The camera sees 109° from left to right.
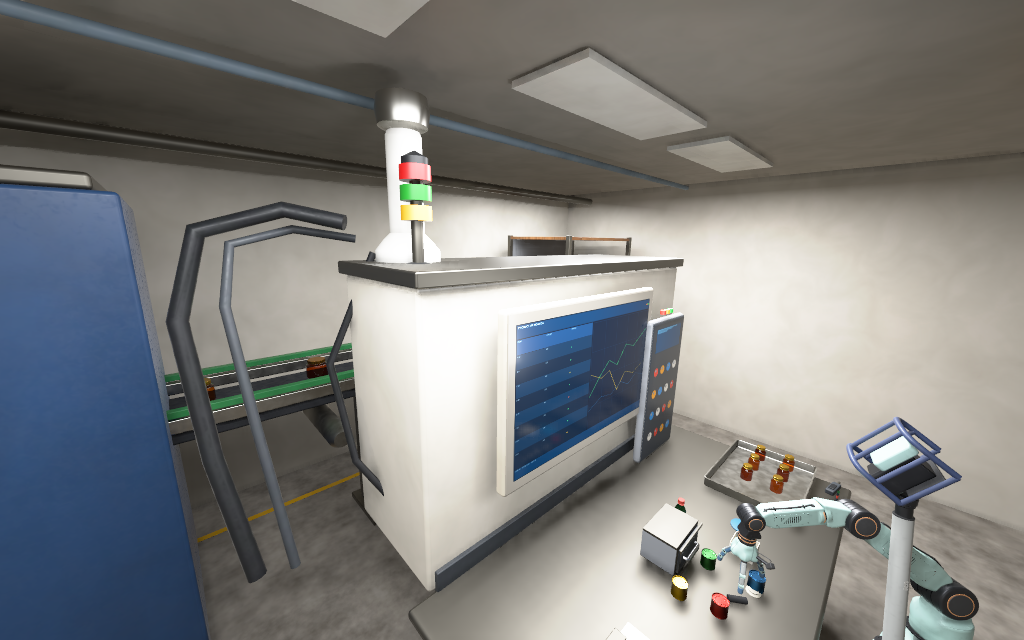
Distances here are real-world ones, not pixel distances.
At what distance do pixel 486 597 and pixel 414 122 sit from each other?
199.8 cm

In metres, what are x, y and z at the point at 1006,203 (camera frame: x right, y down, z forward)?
(3.870, -0.912, 2.868)

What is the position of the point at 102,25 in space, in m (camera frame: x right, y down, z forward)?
(-1.261, -0.907, 1.128)

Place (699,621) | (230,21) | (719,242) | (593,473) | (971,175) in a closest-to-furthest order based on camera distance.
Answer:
(230,21)
(699,621)
(593,473)
(971,175)
(719,242)

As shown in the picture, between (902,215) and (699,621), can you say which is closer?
(699,621)

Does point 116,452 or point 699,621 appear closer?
point 699,621

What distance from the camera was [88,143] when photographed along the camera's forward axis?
2.425 meters

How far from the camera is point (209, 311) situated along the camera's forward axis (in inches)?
118.05

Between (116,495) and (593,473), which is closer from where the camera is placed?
(116,495)

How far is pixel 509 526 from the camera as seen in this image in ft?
5.794

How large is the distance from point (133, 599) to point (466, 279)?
216.5 centimetres

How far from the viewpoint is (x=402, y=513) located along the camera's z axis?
1.595m

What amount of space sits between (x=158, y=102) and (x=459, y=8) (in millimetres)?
2000

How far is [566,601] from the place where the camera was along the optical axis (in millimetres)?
1483

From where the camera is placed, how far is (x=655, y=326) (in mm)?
2215

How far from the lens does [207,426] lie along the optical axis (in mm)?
1453

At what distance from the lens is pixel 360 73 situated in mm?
1631

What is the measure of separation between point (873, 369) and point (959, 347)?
1.905 feet

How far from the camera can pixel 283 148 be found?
9.965 feet

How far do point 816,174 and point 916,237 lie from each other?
992mm

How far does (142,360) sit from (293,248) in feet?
6.497

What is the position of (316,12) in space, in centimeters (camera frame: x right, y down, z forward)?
(-63.7, -100.1, 119.4)

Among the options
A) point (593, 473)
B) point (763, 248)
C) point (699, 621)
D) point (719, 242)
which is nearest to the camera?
point (699, 621)
